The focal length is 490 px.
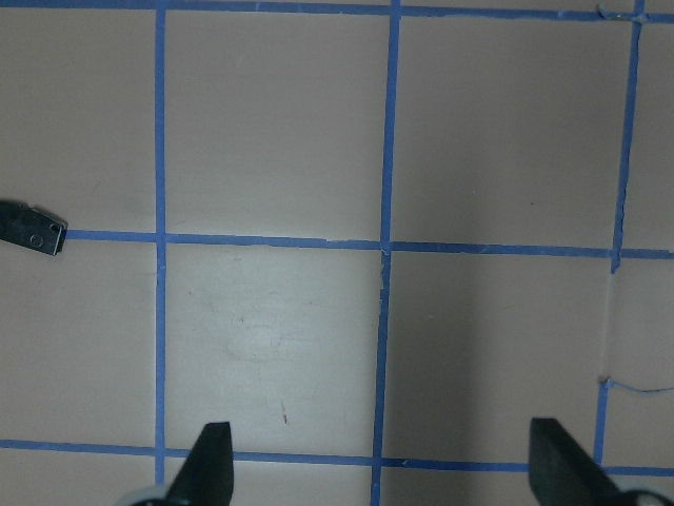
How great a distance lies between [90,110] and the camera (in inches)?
20.07

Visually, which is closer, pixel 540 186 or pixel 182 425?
pixel 540 186

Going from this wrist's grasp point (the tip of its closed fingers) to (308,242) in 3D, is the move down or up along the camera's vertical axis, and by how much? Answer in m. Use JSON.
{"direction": "up", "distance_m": 0.070}

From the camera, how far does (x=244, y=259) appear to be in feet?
1.712

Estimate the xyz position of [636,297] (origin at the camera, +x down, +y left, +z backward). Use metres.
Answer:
(0.045, -0.315, -0.517)

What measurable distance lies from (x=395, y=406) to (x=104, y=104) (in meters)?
0.445

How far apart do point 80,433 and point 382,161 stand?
44.8 cm

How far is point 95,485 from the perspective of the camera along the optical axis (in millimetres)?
549

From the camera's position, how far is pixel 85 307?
0.530m

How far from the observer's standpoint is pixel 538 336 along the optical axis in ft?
1.716

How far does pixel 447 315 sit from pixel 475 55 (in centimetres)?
27.0

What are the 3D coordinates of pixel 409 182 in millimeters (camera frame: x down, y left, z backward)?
(-75, -72, -510)

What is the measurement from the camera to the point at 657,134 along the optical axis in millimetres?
500

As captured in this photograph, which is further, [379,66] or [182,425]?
[182,425]

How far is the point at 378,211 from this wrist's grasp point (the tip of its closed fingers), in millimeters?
370

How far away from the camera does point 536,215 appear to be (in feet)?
1.676

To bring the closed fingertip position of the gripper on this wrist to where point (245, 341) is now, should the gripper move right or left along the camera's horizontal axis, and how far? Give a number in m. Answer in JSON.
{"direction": "left", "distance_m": 0.114}

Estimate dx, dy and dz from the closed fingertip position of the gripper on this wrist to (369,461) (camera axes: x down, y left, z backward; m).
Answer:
(0.170, -0.020, -0.379)

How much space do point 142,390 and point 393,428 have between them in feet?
0.914

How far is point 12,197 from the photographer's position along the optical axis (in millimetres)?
521

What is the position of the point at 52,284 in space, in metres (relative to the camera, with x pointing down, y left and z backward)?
(0.031, 0.312, -0.528)

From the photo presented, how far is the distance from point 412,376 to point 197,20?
17.13 inches

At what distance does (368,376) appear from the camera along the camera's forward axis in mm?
531

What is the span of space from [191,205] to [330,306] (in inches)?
7.19
